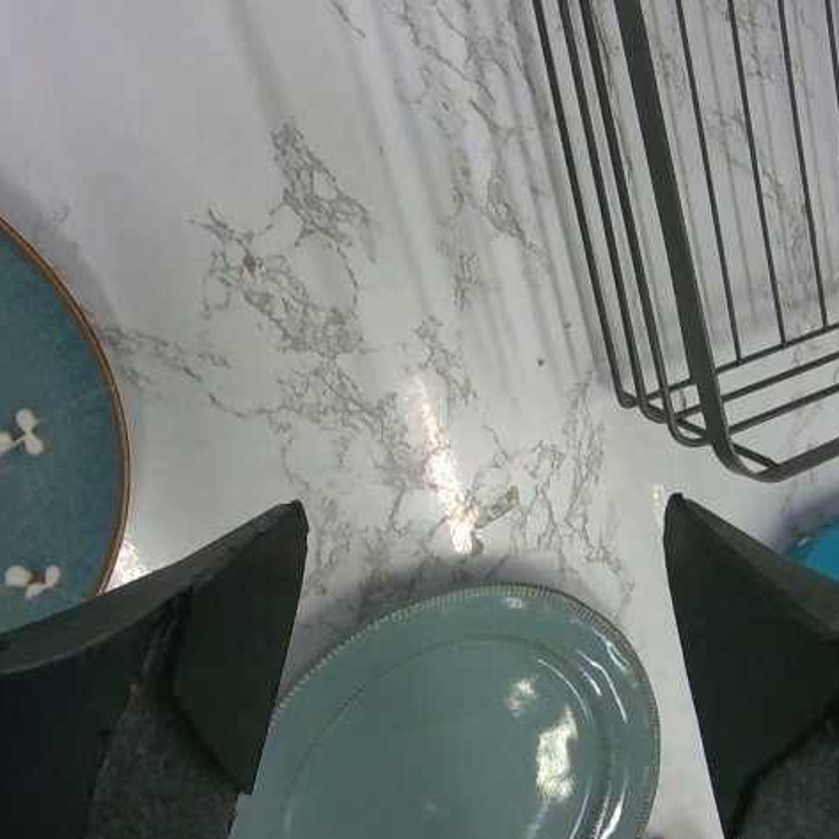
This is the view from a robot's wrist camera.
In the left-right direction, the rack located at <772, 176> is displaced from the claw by 6.1 inches right.
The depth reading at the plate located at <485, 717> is 13.5 inches.
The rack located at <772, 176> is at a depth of 14.6 inches.
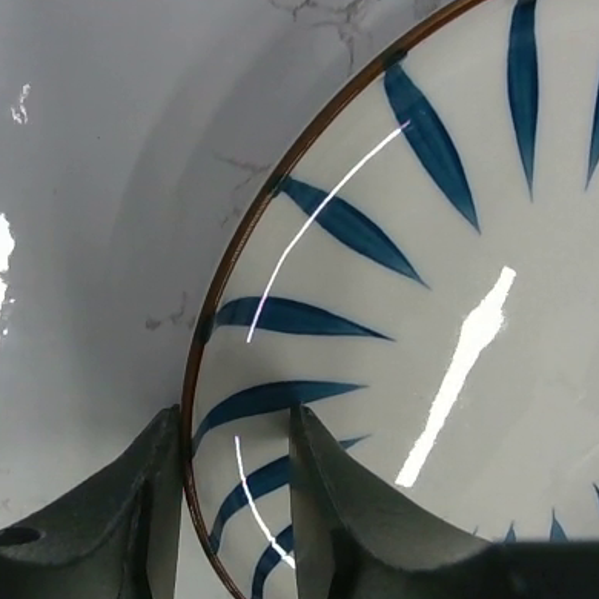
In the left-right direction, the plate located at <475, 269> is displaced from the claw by 2.3 inches right.
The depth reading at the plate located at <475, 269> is 5.8 inches.
